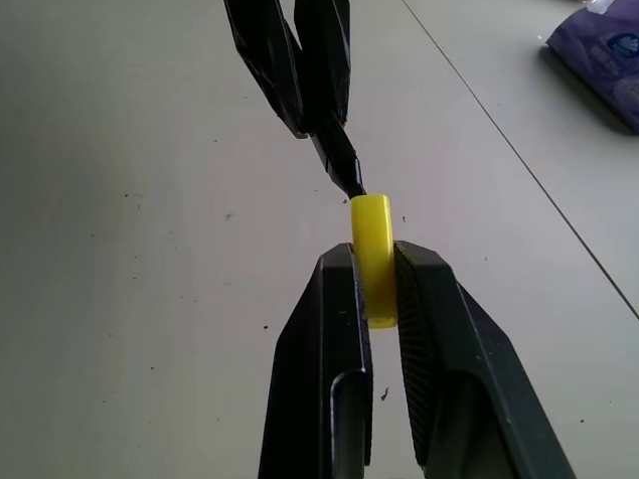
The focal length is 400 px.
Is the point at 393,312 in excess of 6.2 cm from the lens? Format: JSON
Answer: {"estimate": true}
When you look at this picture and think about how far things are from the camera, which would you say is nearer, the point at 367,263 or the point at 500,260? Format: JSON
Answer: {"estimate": "point at 367,263"}
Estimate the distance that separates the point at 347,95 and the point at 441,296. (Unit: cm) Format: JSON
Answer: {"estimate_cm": 9.3}
